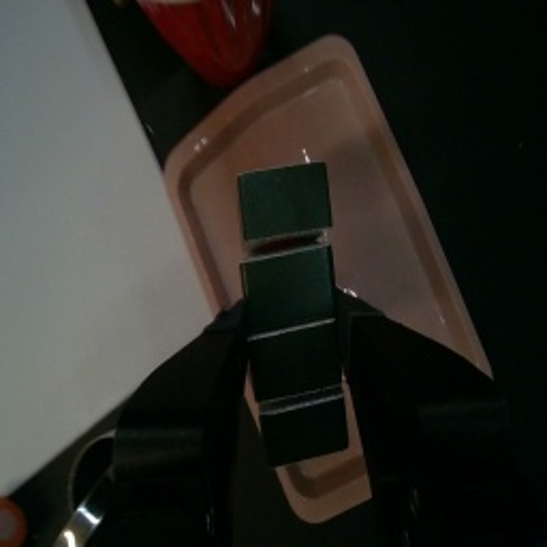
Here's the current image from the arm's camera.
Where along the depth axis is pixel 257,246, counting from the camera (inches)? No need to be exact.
5 inches

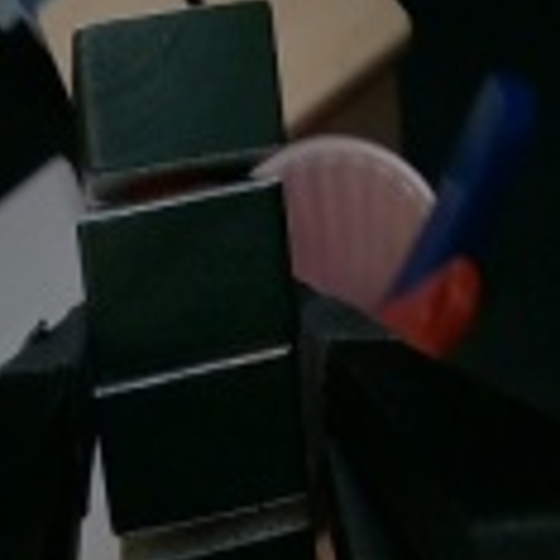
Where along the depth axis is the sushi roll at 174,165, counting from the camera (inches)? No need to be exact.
5 inches

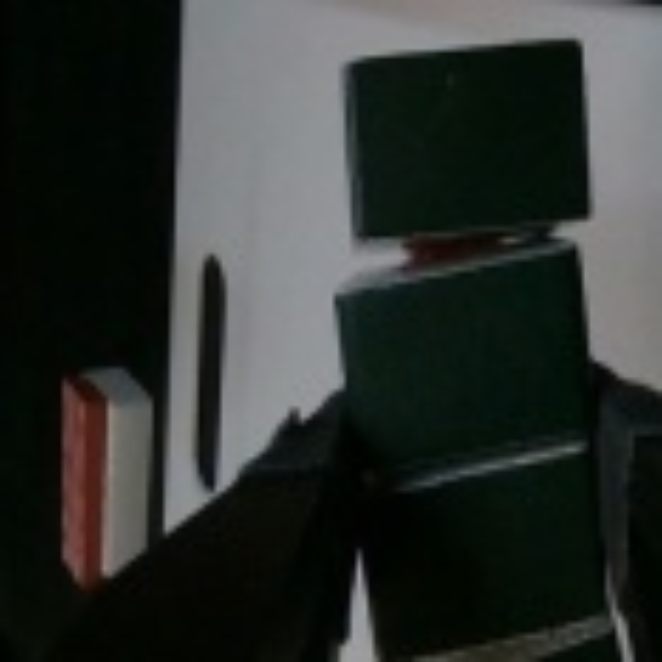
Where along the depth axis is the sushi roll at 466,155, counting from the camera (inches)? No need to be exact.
5 inches

